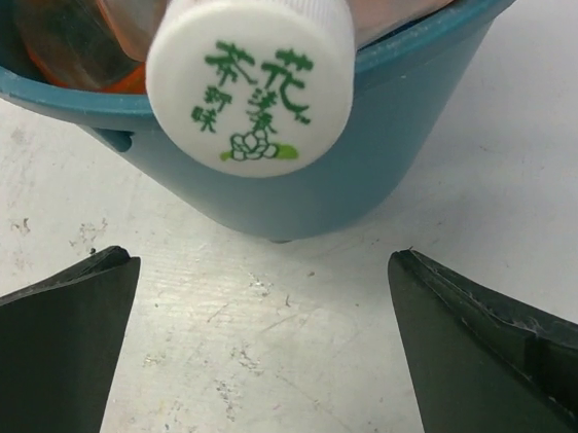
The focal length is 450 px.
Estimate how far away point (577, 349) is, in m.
0.066
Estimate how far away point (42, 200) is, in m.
0.418
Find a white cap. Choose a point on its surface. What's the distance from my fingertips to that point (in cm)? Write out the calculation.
Where the fingertips would meet: at (261, 255), depth ≈ 14.9 cm
White cap: at (250, 62), depth ≈ 5.9 cm
Ahead = object depth - fingertip depth = 5.9 - 14.9 = -9.0 cm
Right of the fingertips ≈ 0.0 cm
Down from the fingertips ≈ -3.7 cm
Distance = √(ahead² + right² + down²) = √((-9.0)² + 0.0² + (-3.7)²) = 9.7 cm
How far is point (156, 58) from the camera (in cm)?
6.0
